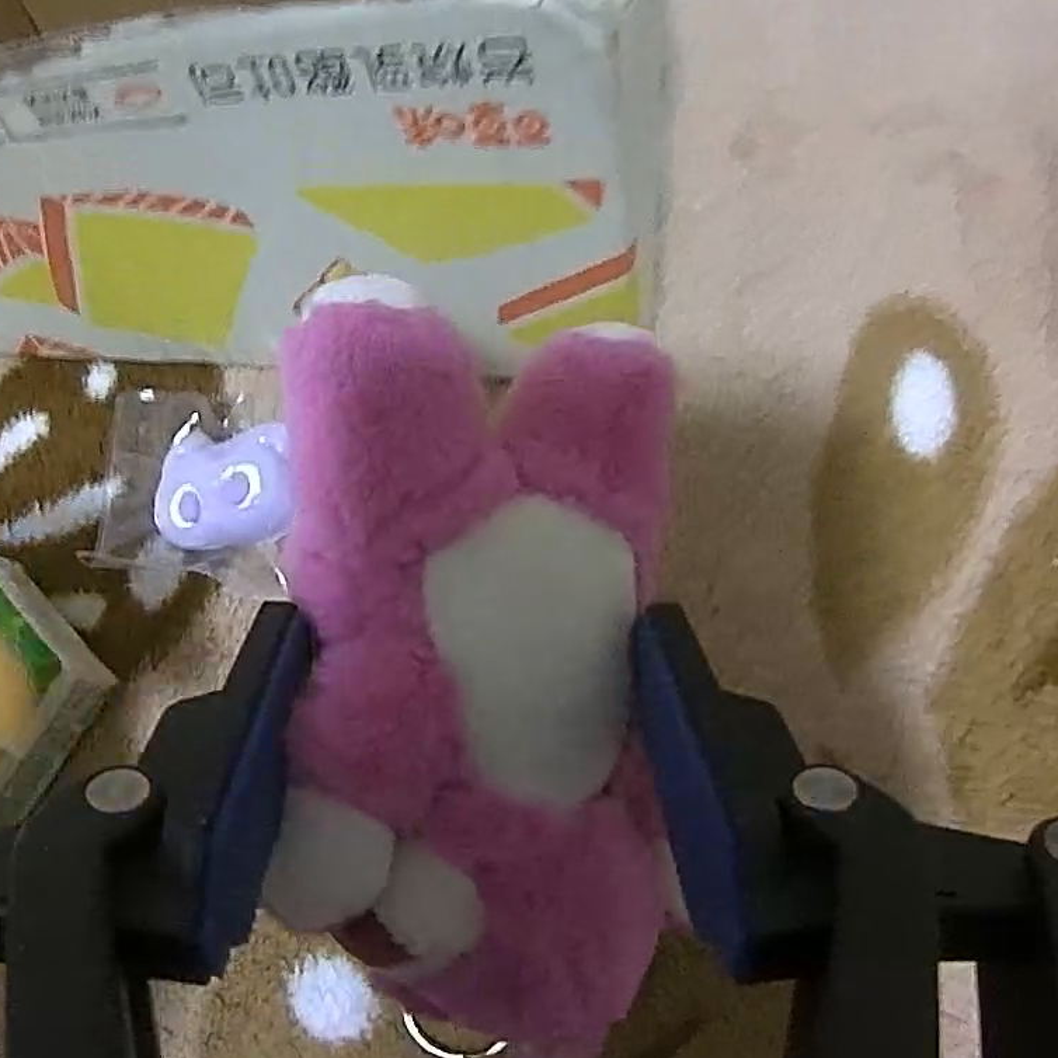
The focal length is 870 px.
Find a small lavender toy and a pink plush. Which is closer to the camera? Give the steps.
Small lavender toy: pixel (229, 494), depth ~ 19.3 cm
Pink plush: pixel (470, 831), depth ~ 10.1 cm
Compare the depths: 10.1 < 19.3
Closer: pink plush
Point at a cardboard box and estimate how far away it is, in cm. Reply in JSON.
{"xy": [322, 7], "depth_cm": 11.5}
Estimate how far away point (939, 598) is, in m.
0.167
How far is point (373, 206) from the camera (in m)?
0.156
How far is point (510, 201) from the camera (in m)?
0.149
